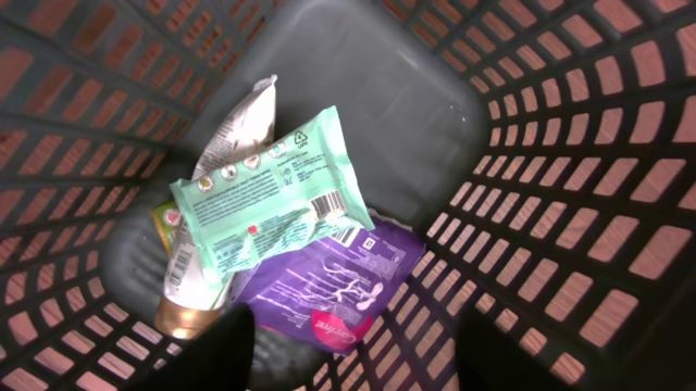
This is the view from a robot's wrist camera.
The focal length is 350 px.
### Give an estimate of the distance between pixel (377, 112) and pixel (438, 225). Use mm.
123 millimetres

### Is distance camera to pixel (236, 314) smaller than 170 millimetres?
Yes

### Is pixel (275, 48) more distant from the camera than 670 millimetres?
No

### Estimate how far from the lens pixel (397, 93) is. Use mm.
341 millimetres

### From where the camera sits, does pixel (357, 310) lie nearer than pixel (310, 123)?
No

